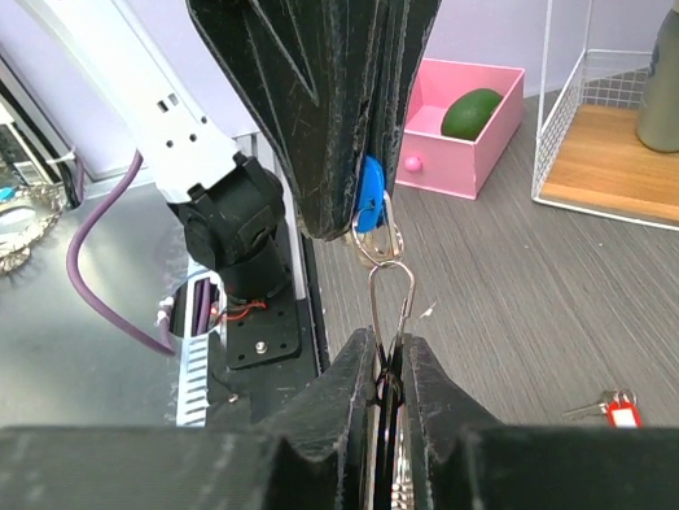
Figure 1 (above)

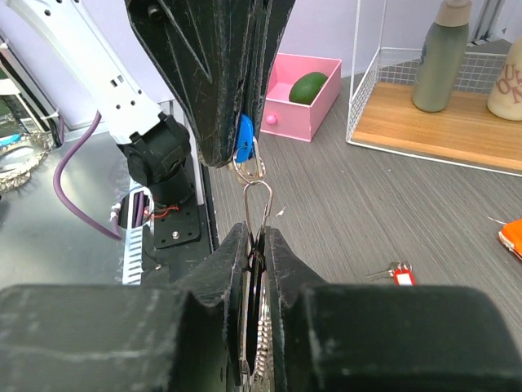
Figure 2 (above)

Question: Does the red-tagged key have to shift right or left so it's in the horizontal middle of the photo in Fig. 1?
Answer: Left

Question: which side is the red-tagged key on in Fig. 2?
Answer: Right

